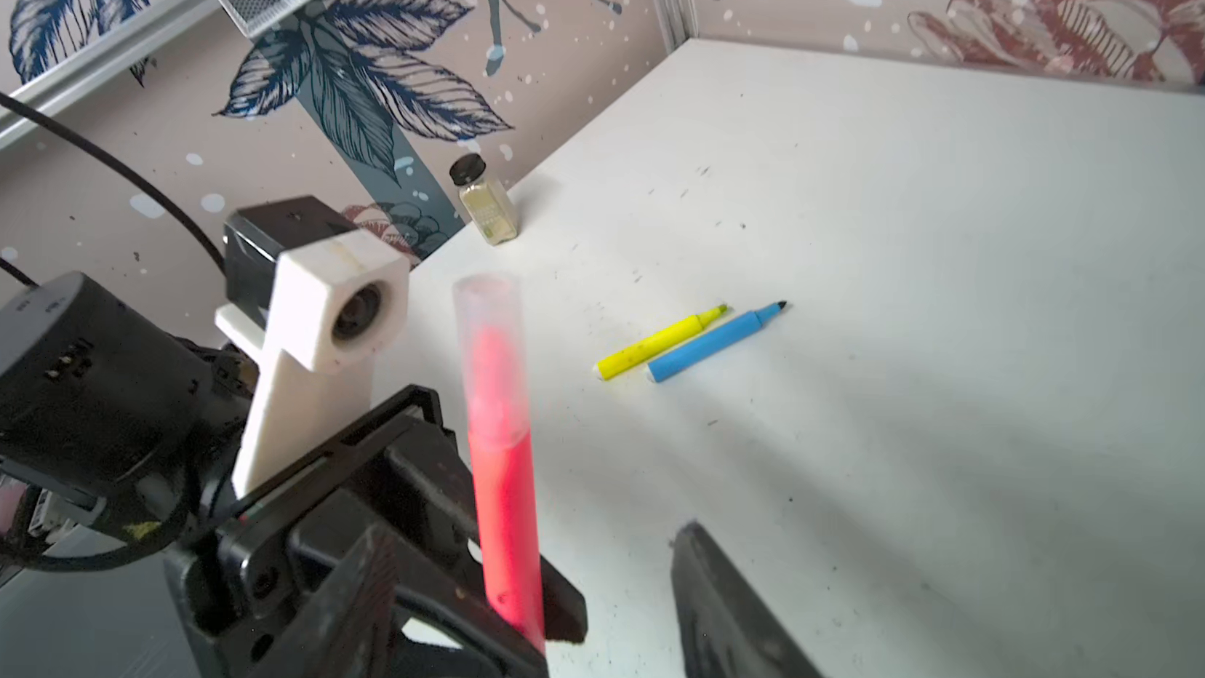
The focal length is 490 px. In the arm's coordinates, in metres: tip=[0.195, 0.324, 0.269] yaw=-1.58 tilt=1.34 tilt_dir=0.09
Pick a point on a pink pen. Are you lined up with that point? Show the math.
Pink pen: pixel (505, 472)
Spot straight below the gripper: below the picture
Offset right in the picture ~ -0.009 m
Offset up in the picture ~ 0.020 m
Picture right, in the arm's axes = (cos(yaw), sin(yaw)) = (cos(-1.58), sin(-1.58)) = (-0.009, -1.000)
Picture up, in the arm's axes = (-sin(yaw), cos(yaw)) = (1.000, -0.009)
Move = offset right * picture right + offset up * picture up = -0.009 * (-0.009, -1.000) + 0.020 * (1.000, -0.009) = (0.020, 0.009) m
Target = tip + move = (0.195, 0.324) + (0.020, 0.009) = (0.215, 0.333) m
Length of the move = sqrt(0.020**2 + 0.009**2) = 0.022 m
Lined up (within 0.02 m)? 0.022 >= 0.02, so no
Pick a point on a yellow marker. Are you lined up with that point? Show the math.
Yellow marker: pixel (684, 330)
Spot straight below the gripper: below the picture
Offset right in the picture ~ 0.039 m
Offset up in the picture ~ 0.238 m
Picture right, in the arm's axes = (cos(yaw), sin(yaw)) = (cos(-1.58), sin(-1.58)) = (-0.009, -1.000)
Picture up, in the arm's axes = (-sin(yaw), cos(yaw)) = (1.000, -0.009)
Move = offset right * picture right + offset up * picture up = 0.039 * (-0.009, -1.000) + 0.238 * (1.000, -0.009) = (0.238, -0.041) m
Target = tip + move = (0.195, 0.324) + (0.238, -0.041) = (0.433, 0.283) m
Length of the move = sqrt(0.238**2 + (-0.041)**2) = 0.242 m
Lined up (within 0.02 m)? 0.242 >= 0.02, so no
